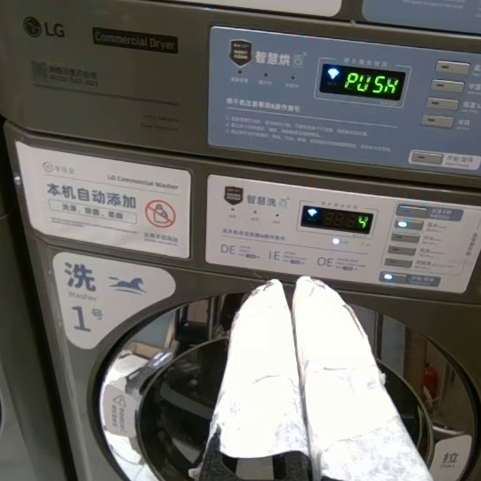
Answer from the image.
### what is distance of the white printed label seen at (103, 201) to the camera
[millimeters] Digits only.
612

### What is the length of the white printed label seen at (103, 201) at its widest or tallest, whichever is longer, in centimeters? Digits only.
18.5

